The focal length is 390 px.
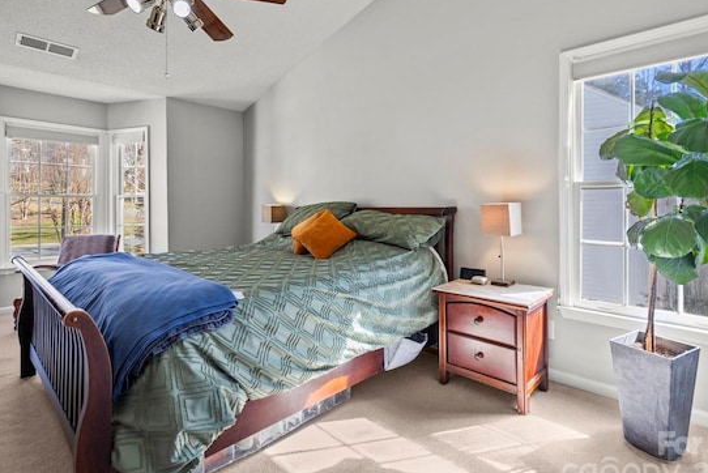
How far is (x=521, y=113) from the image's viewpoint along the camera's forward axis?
2.71 m

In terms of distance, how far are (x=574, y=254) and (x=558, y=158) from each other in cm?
64

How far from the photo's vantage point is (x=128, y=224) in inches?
202

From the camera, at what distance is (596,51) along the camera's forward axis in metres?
2.33

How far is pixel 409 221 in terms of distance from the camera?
10.0ft

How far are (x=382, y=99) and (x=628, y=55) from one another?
2.00 metres

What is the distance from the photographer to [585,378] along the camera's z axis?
2.49m

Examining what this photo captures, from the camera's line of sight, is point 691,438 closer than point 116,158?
Yes

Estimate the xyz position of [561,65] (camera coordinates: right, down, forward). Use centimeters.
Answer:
(137, -113, 249)

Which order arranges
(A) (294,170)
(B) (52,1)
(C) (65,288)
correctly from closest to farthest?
(C) (65,288) < (B) (52,1) < (A) (294,170)

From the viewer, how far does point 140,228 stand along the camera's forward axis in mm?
5080

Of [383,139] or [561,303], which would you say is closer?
[561,303]

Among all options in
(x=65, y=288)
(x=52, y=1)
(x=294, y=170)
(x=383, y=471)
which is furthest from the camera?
(x=294, y=170)

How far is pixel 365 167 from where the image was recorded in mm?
3868

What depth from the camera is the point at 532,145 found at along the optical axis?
266cm

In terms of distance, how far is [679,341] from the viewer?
2074 mm

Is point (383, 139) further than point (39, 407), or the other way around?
point (383, 139)

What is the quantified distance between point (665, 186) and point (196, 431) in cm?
214

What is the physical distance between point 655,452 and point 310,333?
5.69ft

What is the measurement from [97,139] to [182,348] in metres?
4.63

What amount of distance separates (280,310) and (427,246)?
1.44 metres

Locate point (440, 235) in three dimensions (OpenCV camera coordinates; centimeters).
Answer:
(71, -1, 314)

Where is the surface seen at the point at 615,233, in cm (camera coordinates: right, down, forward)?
(167, -2, 240)
